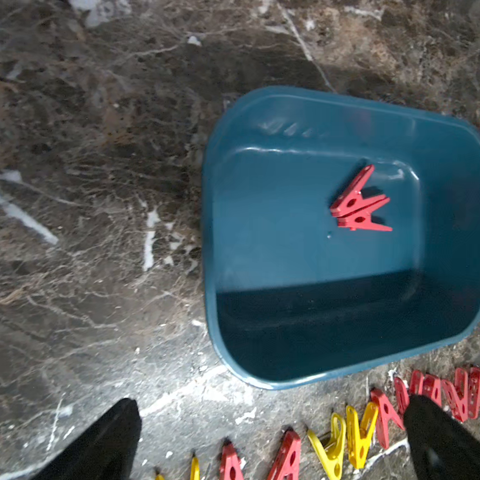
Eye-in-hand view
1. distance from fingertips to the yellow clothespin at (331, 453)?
Around 21.4 cm.
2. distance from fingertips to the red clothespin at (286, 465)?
Around 18.5 cm.
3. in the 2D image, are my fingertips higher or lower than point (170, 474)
Higher.
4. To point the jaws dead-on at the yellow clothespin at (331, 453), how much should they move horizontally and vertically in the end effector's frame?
Right by 5.7 cm; down by 18.5 cm.
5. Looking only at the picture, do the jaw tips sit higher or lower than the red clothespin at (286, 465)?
Higher.
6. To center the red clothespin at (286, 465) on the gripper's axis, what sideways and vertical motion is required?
Right by 1.4 cm; down by 17.0 cm.
